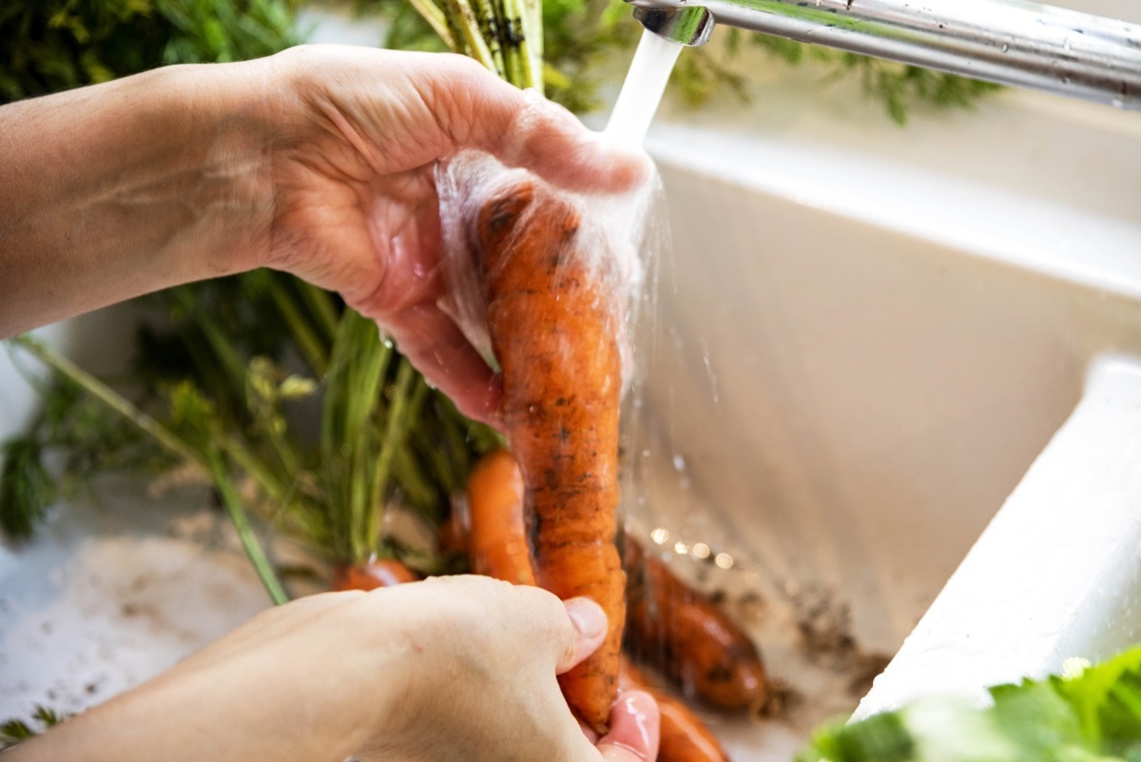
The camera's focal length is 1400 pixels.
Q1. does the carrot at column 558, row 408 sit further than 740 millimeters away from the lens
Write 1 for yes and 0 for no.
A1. 0

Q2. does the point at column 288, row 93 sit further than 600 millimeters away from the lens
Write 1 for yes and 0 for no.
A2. 0

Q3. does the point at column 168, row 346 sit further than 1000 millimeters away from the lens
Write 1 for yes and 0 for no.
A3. 0

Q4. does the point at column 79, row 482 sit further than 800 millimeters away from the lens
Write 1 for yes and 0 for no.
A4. 0

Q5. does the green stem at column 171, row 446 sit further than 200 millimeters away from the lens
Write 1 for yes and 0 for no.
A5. 1

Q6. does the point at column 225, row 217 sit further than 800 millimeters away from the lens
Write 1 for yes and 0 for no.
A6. 0

